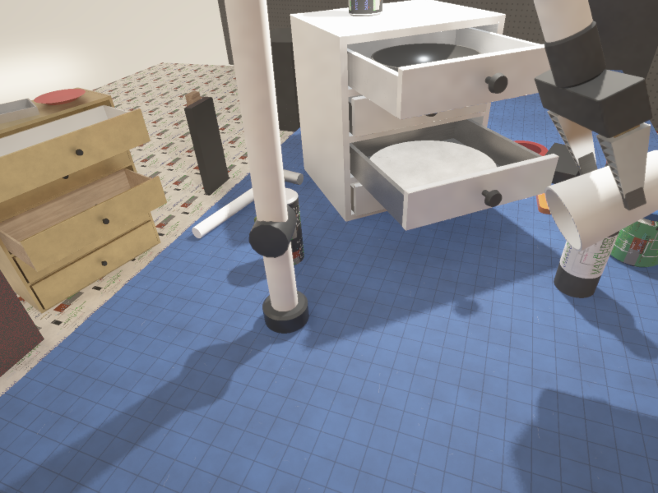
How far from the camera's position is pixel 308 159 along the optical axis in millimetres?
1037

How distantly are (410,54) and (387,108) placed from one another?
222 millimetres

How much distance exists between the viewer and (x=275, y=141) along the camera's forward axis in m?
0.495

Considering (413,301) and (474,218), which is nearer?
(413,301)

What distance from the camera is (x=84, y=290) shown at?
222.0cm

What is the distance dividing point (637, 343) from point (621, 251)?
0.191 meters

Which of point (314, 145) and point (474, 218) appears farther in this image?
point (314, 145)

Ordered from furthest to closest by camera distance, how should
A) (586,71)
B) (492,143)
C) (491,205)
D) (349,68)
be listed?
(492,143)
(349,68)
(491,205)
(586,71)

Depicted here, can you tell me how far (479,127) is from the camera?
86.9 centimetres

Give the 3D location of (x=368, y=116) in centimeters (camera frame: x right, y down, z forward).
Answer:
(7.0, -22.9, 77.0)

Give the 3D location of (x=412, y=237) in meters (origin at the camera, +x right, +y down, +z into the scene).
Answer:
(0.159, -0.016, 0.835)

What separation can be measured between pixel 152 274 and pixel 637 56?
6.606ft

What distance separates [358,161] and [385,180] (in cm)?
10.9

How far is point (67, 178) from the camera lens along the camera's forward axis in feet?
6.517

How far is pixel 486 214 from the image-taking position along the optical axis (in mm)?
889

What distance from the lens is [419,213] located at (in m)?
0.673

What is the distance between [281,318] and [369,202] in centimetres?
34.3

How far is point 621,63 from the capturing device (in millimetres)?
1796

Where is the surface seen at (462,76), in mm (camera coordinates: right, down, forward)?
(186, -237, 610)

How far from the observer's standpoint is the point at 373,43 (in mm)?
818

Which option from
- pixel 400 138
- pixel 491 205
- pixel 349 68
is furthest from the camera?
pixel 400 138

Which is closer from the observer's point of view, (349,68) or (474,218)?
(349,68)

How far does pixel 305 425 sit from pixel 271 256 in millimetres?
213
